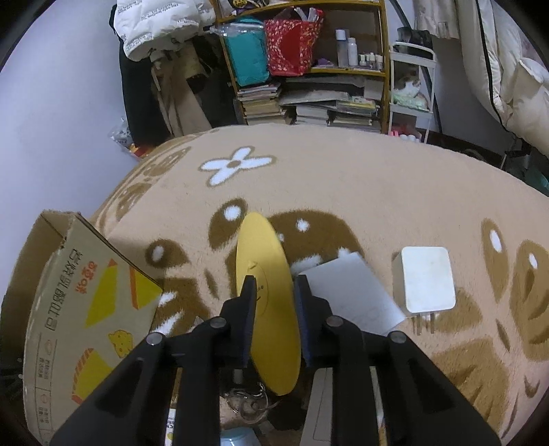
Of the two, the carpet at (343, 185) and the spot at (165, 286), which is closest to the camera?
The spot at (165, 286)
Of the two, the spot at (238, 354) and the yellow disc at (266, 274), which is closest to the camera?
The spot at (238, 354)
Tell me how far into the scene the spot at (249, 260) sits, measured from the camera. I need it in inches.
Approx. 6.1 in
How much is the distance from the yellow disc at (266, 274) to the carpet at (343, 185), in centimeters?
Approx. 13.7 cm
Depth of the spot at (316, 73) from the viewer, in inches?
Approx. 28.4 in
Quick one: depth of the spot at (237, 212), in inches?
Approx. 8.4 in
